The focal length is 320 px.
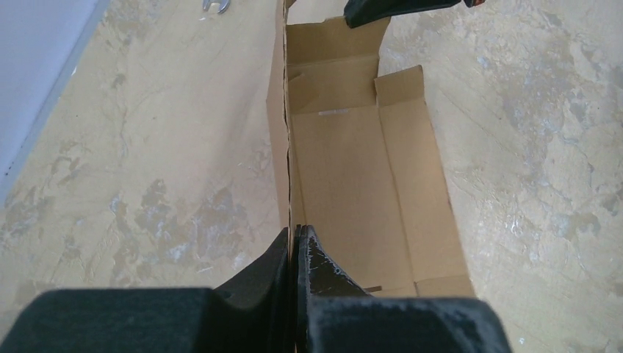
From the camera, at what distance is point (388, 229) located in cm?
31.8

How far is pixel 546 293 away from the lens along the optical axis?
12.25 inches

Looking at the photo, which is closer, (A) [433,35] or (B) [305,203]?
(B) [305,203]

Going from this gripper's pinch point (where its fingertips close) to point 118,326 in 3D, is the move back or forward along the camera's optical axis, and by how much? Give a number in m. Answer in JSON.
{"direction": "back", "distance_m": 0.116}

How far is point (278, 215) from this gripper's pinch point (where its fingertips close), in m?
0.209

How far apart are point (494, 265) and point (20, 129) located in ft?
1.962

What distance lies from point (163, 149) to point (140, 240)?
0.359ft

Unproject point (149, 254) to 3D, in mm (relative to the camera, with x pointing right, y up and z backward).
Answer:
(-190, -88, -360)

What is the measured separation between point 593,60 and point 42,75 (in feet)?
2.238

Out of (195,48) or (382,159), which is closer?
(382,159)

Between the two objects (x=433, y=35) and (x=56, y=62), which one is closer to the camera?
(x=433, y=35)

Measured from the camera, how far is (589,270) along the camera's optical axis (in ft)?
1.022

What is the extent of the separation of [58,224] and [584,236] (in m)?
0.587

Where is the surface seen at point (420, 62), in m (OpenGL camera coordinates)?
(0.124, 0.136, -0.373)

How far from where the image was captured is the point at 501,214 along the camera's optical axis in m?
0.330

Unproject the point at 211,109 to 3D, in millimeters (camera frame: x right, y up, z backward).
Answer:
(-127, 84, -388)

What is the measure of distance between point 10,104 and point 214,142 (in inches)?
10.80

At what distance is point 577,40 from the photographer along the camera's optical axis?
0.359m

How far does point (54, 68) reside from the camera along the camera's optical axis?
1.398ft

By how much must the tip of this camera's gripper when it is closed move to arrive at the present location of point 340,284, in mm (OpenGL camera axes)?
(14, -4, 63)

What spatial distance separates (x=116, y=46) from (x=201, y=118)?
0.554 feet

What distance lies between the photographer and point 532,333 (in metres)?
0.306

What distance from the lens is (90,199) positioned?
0.381 meters

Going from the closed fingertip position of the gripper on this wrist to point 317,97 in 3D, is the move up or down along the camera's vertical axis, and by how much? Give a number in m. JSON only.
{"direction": "up", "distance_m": 0.108}

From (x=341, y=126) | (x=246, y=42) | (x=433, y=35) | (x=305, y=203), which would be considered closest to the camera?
(x=305, y=203)

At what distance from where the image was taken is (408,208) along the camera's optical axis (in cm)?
32.6

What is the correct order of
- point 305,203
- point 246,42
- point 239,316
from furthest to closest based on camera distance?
point 246,42, point 305,203, point 239,316
